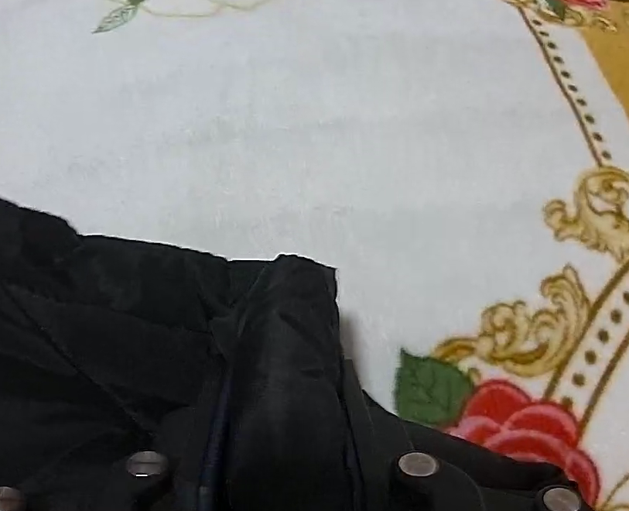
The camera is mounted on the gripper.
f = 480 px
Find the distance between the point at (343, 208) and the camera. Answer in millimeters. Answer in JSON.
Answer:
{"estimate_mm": 179}
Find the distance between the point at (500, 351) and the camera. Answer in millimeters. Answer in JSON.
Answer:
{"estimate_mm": 148}
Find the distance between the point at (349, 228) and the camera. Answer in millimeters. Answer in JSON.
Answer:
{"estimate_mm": 175}
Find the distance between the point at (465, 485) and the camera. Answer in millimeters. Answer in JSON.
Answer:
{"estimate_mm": 72}
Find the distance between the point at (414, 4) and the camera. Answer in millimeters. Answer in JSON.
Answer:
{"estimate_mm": 235}
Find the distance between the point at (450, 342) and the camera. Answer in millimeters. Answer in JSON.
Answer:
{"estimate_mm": 152}
